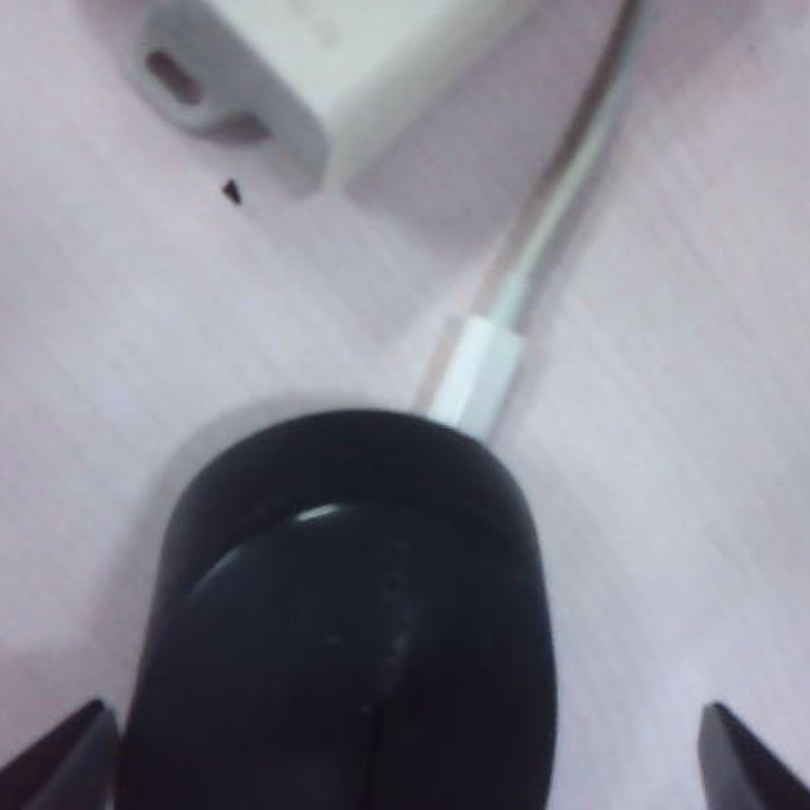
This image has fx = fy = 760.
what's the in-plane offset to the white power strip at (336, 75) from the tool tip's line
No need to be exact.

9 millimeters left, 69 millimeters up

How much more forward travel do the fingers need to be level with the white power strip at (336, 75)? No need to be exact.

41 millimeters

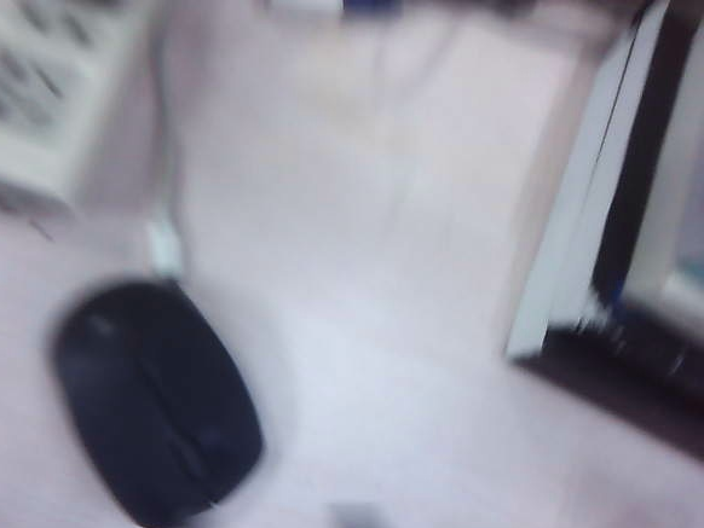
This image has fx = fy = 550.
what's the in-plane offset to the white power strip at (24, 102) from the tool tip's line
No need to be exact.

104 millimeters left, 42 millimeters up

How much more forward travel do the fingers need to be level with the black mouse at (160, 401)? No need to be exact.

91 millimeters

